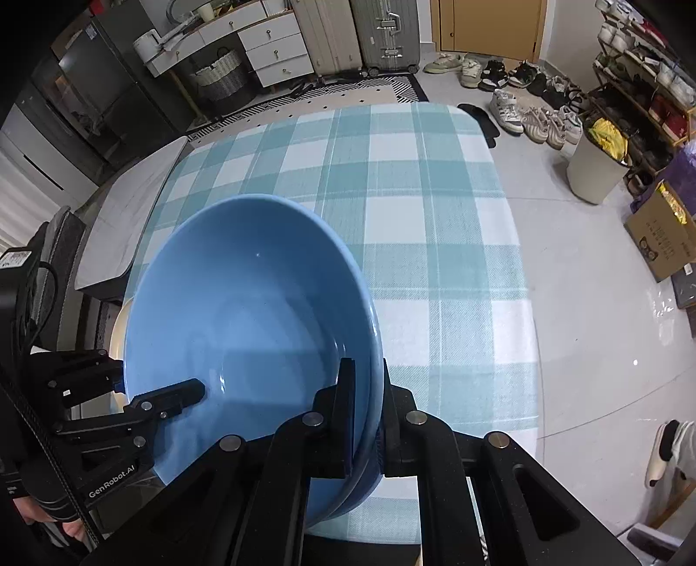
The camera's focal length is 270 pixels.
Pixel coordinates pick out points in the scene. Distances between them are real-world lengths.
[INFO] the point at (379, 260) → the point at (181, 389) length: 250 mm
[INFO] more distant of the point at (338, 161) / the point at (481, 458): The point at (338, 161)
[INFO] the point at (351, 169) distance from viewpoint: 371 mm
